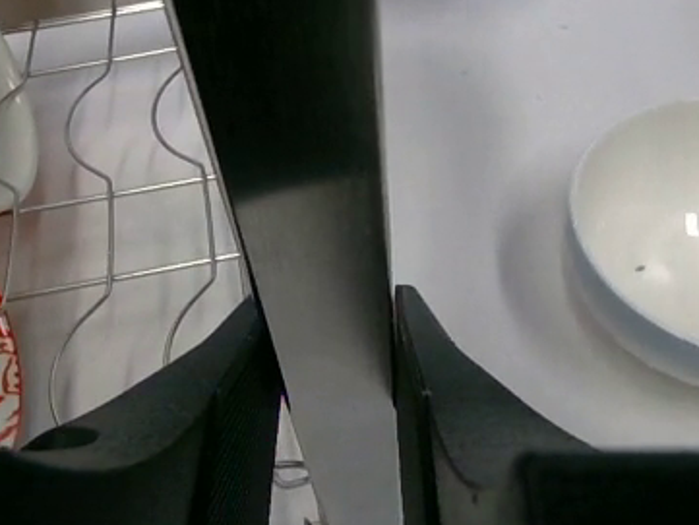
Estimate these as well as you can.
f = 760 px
Query: Which one is farther, camera-wise: pixel (285, 301) or pixel (119, 22)?
Result: pixel (119, 22)
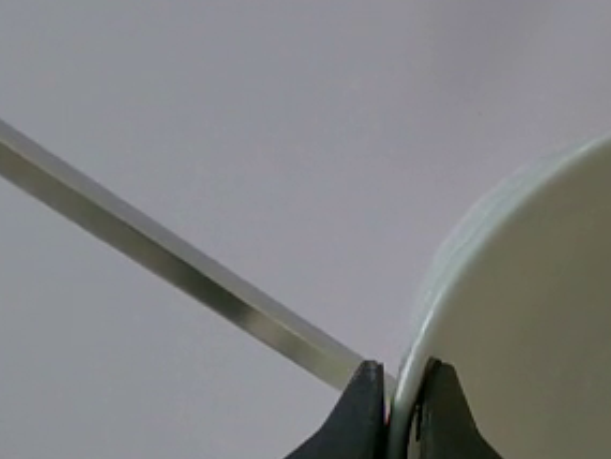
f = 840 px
Query: Which one is farther, camera-wise: pixel (374, 415) or pixel (228, 80)?
Result: pixel (228, 80)
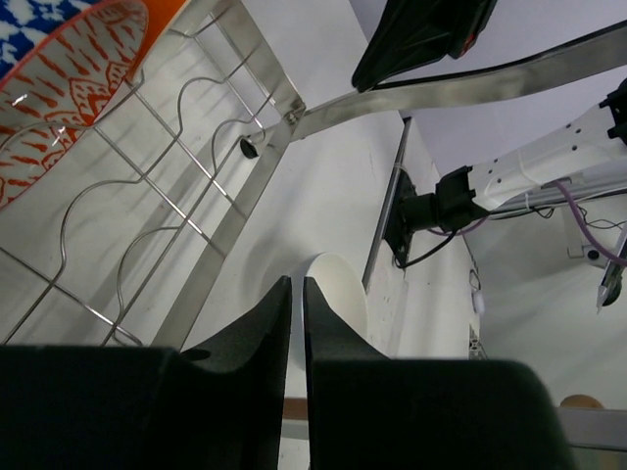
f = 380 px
Query: Which one is farther, camera-wise: pixel (565, 35) or pixel (463, 51)?
Result: pixel (565, 35)
